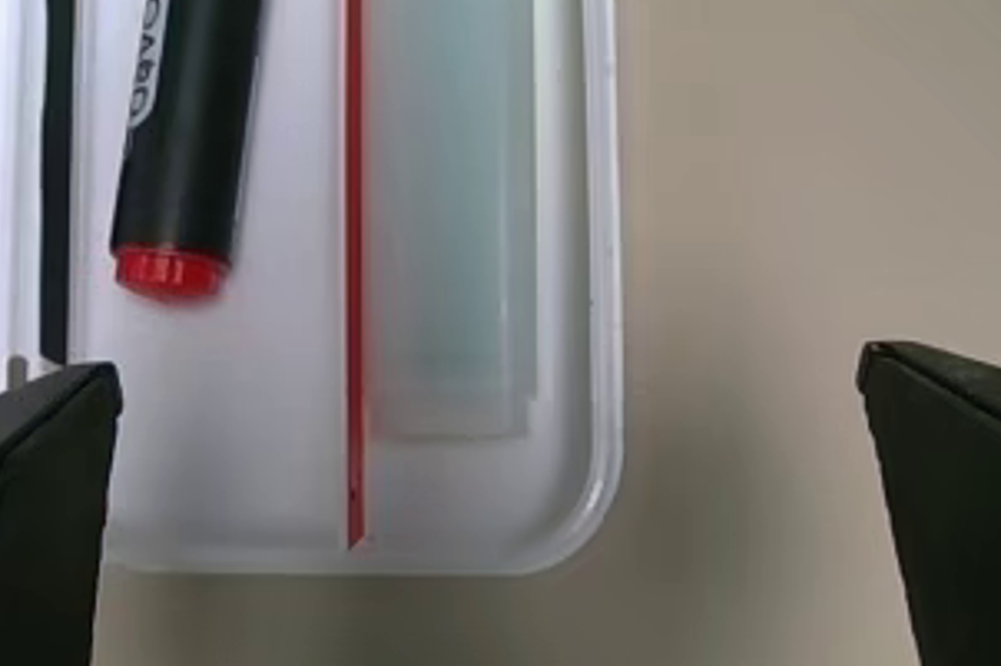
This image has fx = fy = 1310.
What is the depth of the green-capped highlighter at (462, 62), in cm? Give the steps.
Physical size ≈ 2.4 cm
Opposite edges: (365, 64), (531, 62)
Size in the image = √((531 - 365)² + (64 - 62)²) = 166 px
Distance = focal length × physical size / size in the image = 1310 × 2.4 / 166 = 18.9 cm
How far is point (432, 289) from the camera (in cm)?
18.9
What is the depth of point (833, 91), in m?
0.19
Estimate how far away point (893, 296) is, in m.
0.18
